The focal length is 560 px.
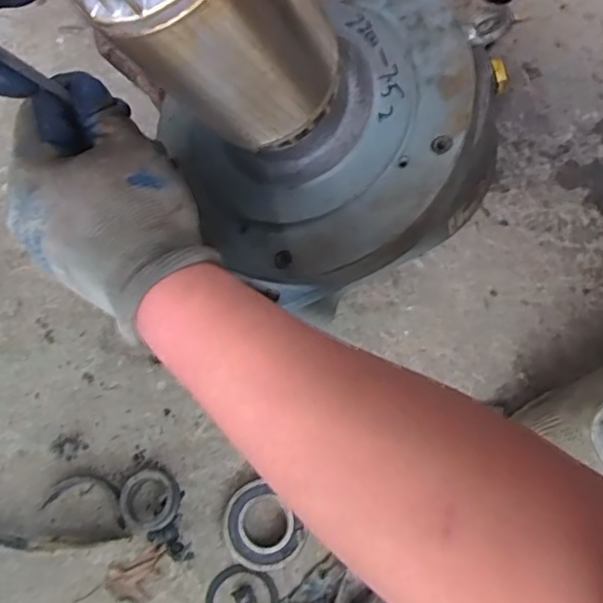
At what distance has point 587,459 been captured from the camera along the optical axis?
431 mm

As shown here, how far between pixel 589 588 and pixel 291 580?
32.5 cm

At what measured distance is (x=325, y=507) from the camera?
22.1cm

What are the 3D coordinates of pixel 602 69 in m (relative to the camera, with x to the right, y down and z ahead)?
(0.326, -0.251, 0.610)

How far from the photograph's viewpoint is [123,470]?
1.560 ft

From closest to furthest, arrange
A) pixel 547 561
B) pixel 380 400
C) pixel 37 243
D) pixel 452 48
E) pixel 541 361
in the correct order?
pixel 547 561 < pixel 380 400 < pixel 37 243 < pixel 452 48 < pixel 541 361

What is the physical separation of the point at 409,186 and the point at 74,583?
0.399 metres

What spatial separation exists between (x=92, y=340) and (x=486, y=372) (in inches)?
14.03

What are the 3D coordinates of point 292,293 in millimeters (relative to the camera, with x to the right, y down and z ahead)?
(-6, -6, 379)

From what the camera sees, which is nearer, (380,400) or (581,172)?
(380,400)

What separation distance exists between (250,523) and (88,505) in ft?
0.441

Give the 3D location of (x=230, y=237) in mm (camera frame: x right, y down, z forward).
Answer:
(-48, -43, 378)

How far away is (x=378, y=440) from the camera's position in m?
0.218

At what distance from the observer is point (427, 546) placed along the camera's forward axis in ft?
0.644

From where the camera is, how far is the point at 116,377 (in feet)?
1.640

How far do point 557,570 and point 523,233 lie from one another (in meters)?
0.425

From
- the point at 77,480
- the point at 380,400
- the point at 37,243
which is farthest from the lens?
the point at 77,480

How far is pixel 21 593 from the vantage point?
1.458 feet

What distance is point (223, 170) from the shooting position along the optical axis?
0.385 meters

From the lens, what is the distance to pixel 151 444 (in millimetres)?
483

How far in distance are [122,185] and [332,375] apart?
14.2 cm

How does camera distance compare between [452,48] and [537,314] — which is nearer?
[452,48]

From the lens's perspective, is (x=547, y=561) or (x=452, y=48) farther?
(x=452, y=48)
